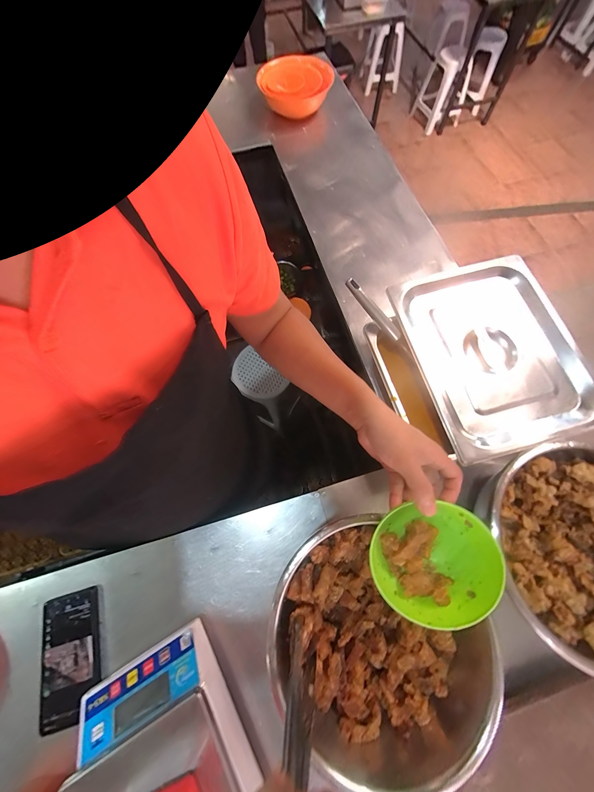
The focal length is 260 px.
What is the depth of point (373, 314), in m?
0.443
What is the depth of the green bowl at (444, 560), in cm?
30.1
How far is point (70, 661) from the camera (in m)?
0.403
